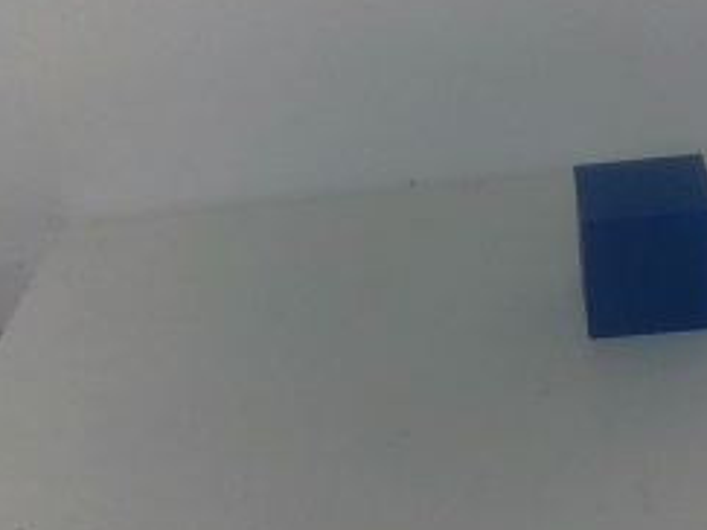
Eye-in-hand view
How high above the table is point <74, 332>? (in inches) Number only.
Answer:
0.0
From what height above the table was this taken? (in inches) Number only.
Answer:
10.9
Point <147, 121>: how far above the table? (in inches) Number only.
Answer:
2.0
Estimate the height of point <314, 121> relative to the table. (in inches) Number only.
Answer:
1.6
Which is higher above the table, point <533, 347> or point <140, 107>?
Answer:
point <140, 107>
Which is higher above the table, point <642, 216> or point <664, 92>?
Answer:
point <642, 216>
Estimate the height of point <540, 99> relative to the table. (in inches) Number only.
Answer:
1.5
